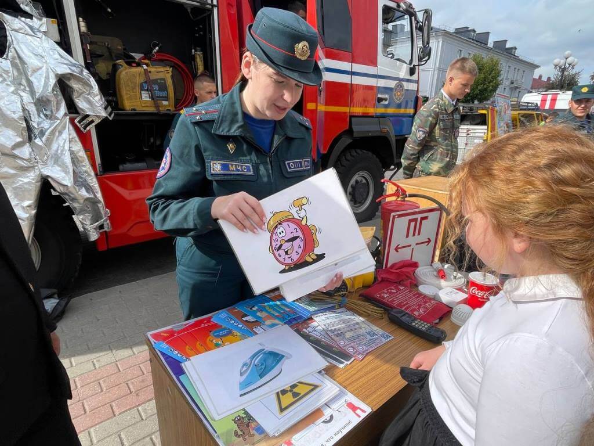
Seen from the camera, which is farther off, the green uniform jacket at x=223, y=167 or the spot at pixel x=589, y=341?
The green uniform jacket at x=223, y=167
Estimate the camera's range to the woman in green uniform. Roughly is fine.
Around 1118 mm
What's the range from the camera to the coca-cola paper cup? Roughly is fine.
Around 1107 mm
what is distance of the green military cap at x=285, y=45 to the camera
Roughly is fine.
Around 1026 mm
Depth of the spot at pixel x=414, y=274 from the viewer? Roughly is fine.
Around 1307 mm
